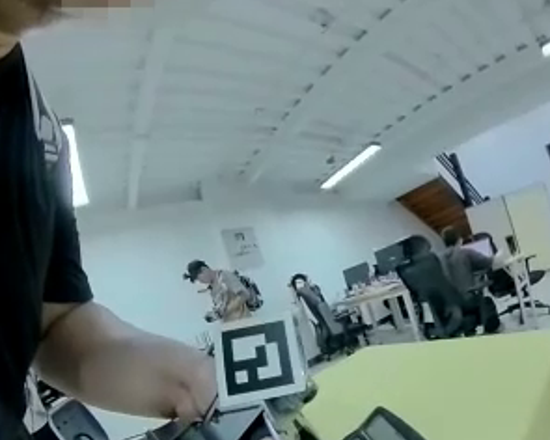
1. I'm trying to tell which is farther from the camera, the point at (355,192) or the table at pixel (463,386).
the point at (355,192)
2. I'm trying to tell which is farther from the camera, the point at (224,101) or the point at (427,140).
the point at (427,140)
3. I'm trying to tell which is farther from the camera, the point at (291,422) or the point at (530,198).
the point at (530,198)
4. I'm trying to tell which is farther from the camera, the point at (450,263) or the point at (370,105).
the point at (370,105)
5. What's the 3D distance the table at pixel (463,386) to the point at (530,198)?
5.97 m
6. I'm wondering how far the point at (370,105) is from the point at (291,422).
3.77 m
